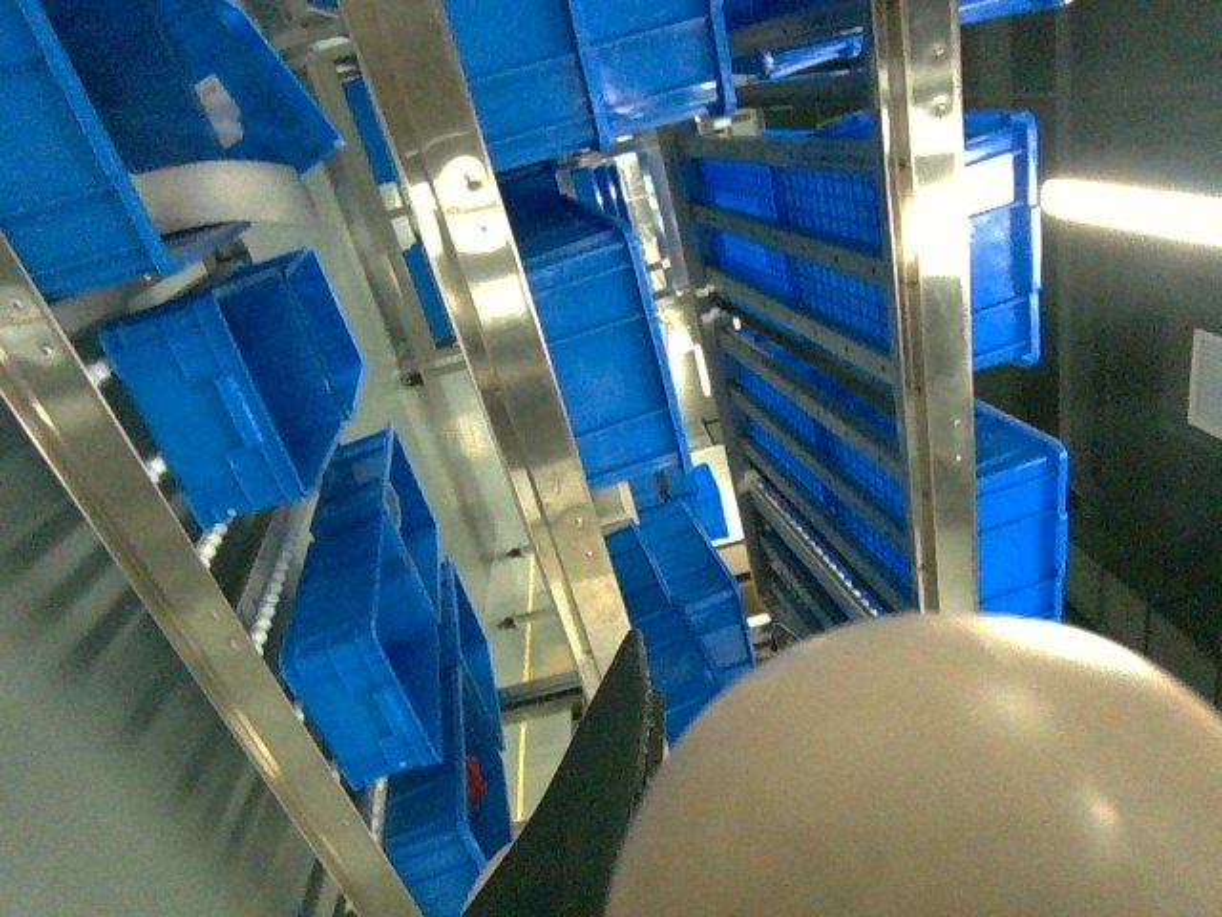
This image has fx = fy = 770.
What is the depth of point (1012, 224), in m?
1.077
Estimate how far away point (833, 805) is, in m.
0.063
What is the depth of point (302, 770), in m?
1.226
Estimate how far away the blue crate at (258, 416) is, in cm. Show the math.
Actual size: about 30.0 cm
Endpoints: (206, 294), (293, 499)
Size in pixels = sqrt((293 - 206)^2 + (499 - 294)^2) = 223 px
Distance = focal length * actual size / size in pixels = 770 * 30.0 / 223 = 103.6 cm
